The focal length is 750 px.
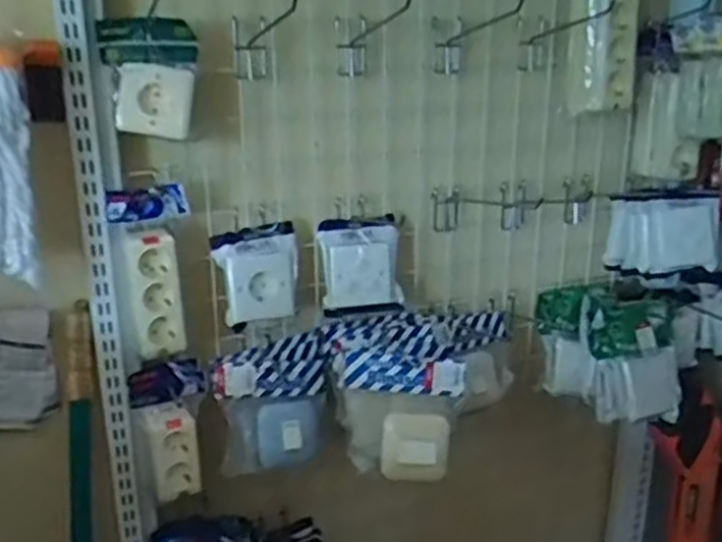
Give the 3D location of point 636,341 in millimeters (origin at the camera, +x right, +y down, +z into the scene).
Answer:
(402, 103, 1086)

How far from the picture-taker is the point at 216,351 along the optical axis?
3.382 feet

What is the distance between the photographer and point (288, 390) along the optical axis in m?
0.96

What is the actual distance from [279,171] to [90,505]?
52.2 cm

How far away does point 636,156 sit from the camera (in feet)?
4.13

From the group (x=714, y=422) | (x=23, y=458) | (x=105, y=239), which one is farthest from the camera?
(x=714, y=422)

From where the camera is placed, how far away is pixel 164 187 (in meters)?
0.93

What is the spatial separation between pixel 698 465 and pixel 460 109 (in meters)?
0.84

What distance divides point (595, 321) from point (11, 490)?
2.817 ft

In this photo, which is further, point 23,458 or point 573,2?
point 573,2

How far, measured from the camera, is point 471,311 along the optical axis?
1.22m

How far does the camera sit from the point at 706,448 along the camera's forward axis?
140.1cm

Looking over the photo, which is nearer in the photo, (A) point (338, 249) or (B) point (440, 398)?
(B) point (440, 398)

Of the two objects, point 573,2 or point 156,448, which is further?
point 573,2

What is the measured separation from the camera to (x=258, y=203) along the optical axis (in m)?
1.01

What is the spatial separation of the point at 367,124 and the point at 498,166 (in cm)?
23.0

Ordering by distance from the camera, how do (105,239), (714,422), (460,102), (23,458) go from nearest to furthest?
(105,239) < (23,458) < (460,102) < (714,422)

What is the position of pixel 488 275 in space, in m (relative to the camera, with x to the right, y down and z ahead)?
(0.206, 0.007, 1.207)

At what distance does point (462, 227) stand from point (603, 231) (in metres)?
0.30

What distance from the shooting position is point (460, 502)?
55.80 inches

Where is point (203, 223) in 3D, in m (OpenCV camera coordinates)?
(-0.206, -0.062, 0.973)

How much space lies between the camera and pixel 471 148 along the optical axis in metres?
1.14

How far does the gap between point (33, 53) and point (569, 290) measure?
2.841 ft
